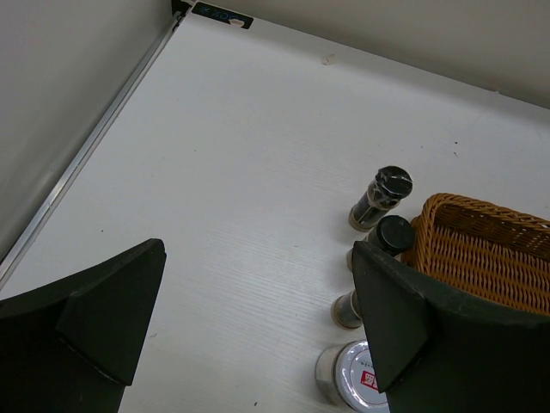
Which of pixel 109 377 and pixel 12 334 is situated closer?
pixel 12 334

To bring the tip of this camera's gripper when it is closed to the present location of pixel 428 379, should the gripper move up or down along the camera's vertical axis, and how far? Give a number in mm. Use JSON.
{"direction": "down", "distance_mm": 22}

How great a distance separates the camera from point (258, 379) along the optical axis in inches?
14.27

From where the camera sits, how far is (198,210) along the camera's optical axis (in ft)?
1.45

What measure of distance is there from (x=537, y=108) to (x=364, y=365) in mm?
586

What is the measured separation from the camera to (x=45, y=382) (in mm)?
74

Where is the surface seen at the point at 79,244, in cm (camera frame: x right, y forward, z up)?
(-22.9, 40.7, -4.3)

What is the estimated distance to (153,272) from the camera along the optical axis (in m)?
0.14

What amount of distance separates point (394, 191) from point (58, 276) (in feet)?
1.29

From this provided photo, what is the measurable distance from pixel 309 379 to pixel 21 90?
464mm

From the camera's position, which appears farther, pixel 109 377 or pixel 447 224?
pixel 447 224

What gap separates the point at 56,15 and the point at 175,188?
0.25 m

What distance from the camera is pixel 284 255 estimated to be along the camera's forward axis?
0.43 meters

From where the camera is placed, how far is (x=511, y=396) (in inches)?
2.16

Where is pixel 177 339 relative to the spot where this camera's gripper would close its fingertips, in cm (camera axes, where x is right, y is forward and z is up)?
(-9.5, 22.2, -12.7)

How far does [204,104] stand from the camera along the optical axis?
0.52 metres

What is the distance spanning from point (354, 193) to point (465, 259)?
16.8 cm

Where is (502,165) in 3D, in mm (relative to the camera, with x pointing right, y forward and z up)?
(369, 527, 70)

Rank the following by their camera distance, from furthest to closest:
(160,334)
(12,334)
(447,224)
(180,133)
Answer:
(180,133) → (447,224) → (160,334) → (12,334)

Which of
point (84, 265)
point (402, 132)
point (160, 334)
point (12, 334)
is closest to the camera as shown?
point (12, 334)

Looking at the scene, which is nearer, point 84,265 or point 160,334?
point 160,334

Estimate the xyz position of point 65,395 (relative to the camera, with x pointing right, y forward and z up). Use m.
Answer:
(-0.050, 0.082, -0.045)

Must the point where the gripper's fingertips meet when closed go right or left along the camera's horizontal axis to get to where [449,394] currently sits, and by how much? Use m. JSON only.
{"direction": "right", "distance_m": 0.043}

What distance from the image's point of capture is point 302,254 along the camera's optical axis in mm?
430

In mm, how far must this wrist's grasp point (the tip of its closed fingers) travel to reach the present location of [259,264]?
274

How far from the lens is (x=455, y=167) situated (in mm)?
516

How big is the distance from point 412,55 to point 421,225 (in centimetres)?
36.9
